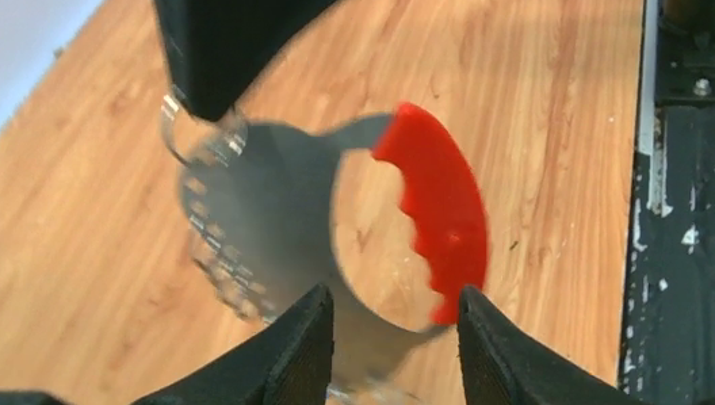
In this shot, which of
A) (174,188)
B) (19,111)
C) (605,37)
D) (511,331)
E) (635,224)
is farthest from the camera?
(19,111)

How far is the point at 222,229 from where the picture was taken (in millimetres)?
175

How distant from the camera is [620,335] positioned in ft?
1.24

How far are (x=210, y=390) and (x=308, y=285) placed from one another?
110mm

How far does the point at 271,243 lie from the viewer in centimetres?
18.1

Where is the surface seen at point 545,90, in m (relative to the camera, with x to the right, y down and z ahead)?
(0.169, -0.101, 0.519)

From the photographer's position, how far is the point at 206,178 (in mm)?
166

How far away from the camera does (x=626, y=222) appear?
42.1 centimetres

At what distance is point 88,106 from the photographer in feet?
2.31

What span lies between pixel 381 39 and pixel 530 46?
15.8 centimetres

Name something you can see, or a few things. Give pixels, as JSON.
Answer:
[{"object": "keyring", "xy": [439, 206]}]

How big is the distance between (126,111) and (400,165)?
1.867 ft

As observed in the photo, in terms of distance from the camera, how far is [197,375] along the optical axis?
84 millimetres

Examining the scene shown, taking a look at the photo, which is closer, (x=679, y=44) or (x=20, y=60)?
(x=679, y=44)

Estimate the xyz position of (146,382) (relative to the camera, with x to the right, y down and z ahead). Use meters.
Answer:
(-0.163, 0.140, 0.459)

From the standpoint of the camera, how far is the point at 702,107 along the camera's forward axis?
18.09 inches

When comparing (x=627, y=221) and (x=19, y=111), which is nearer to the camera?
(x=627, y=221)

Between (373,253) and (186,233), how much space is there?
0.18 meters
